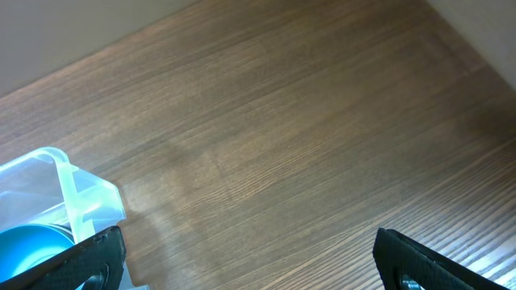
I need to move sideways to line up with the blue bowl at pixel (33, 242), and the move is 0.302 m to the left.
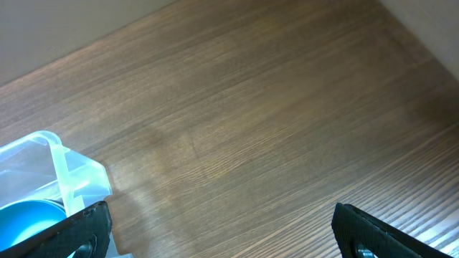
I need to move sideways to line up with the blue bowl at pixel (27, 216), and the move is 0.304 m to the left.
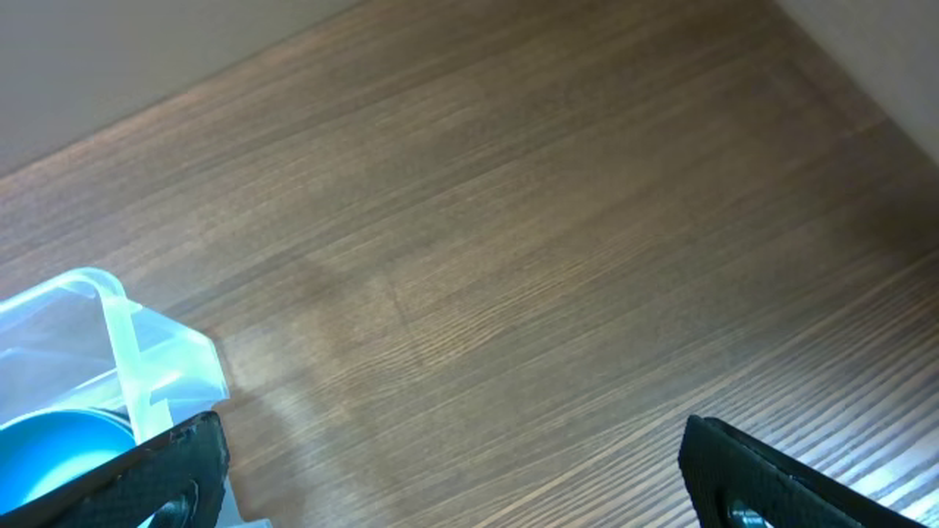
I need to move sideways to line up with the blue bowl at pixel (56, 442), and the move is 0.308 m to the left.
